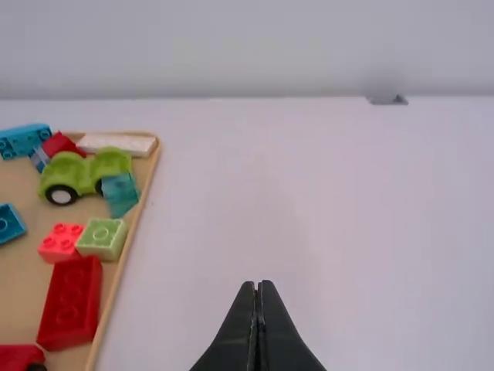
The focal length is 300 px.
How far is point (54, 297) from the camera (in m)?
0.225
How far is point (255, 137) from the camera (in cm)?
43.0
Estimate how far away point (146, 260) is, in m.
0.278
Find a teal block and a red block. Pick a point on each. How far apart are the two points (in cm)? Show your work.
Teal block: at (120, 193), depth ≈ 31.0 cm
Red block: at (70, 303), depth ≈ 22.3 cm
Difference across the image ≈ 8.0 cm
Depth difference = 31.0 - 22.3 = 8.7 cm
Distance = √(difference across the image² + depth difference²) = √(8.0² + 8.7²) = 11.8 cm
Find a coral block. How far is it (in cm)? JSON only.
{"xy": [60, 242], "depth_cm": 26.3}
